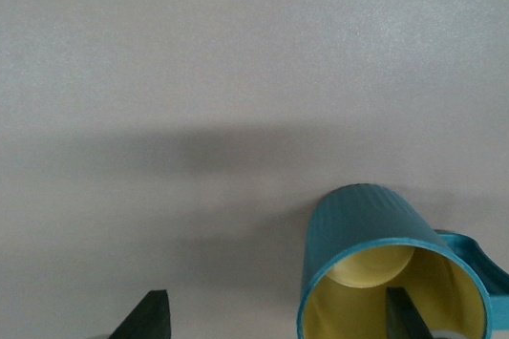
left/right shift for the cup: 1.5 inches to the right
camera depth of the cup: 5.8 inches
